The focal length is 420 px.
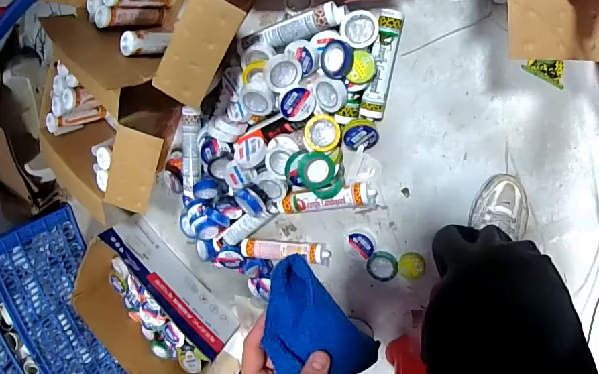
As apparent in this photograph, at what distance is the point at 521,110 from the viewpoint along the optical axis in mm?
691

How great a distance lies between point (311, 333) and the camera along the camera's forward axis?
1.111 ft

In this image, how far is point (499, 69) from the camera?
678 mm

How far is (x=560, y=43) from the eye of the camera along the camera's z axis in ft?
1.46

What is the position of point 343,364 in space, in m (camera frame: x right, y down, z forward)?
(0.030, 0.156, 0.342)

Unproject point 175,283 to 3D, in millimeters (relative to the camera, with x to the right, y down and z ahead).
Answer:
(-349, 253, 1070)

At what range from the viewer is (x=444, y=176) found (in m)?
0.78

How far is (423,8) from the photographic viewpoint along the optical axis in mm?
704

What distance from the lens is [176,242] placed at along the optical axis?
1.12 metres

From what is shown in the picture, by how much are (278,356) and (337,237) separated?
58.1cm

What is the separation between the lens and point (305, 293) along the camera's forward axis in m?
0.34

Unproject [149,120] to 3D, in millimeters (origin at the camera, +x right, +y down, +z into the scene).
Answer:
(-351, -139, 891)

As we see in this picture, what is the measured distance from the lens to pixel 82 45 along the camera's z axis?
754 millimetres
